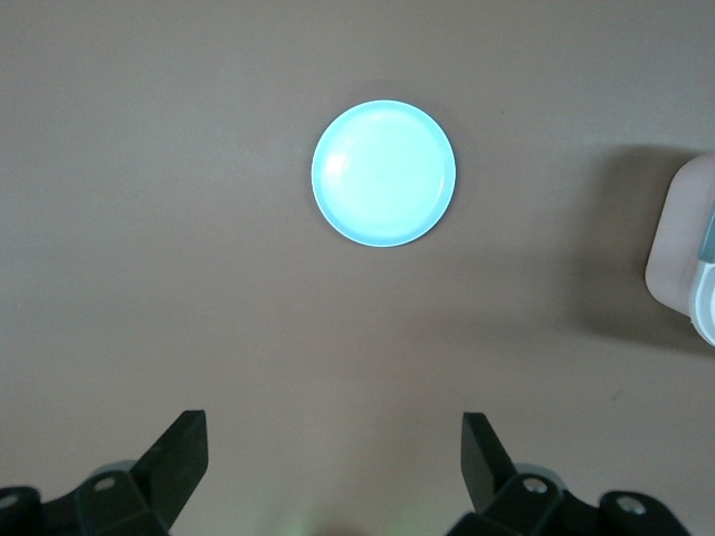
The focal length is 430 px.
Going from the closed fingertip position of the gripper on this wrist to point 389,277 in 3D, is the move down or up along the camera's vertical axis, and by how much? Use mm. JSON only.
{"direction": "up", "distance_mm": 56}

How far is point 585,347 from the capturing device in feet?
1.96

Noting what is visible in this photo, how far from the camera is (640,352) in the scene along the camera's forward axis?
59.2 cm

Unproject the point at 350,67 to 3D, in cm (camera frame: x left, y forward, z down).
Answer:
(1.4, 55.5, -26.4)

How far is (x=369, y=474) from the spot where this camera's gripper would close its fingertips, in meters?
0.54

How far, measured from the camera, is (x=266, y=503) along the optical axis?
67.1 centimetres

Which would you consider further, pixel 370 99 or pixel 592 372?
pixel 592 372

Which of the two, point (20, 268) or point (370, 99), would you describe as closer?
point (370, 99)

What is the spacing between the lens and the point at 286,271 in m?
0.61

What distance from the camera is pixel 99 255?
2.037 feet

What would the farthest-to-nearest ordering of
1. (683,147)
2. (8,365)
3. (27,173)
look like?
(8,365)
(27,173)
(683,147)

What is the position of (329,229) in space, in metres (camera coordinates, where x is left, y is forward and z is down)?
(0.044, 0.592, -0.059)

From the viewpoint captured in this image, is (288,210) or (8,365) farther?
(8,365)

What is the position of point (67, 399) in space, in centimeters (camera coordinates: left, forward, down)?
(45.4, 66.4, 19.6)

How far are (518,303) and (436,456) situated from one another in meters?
0.26

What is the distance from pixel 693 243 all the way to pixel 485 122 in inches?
10.74

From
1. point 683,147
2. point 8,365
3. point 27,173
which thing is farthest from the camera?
point 8,365

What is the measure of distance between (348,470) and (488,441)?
1.913 ft

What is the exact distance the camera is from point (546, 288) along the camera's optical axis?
58.6 centimetres

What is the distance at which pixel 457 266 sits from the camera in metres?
0.59

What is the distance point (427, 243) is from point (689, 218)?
299 mm

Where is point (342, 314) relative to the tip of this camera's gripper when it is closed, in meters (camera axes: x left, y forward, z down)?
(0.016, 0.447, -0.004)

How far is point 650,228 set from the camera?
0.56 m

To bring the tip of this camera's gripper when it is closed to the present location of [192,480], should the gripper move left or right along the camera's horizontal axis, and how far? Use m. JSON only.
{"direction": "left", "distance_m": 0.044}

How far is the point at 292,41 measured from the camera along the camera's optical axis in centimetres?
55.4

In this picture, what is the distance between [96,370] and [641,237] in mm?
801

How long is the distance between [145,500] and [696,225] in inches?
22.12
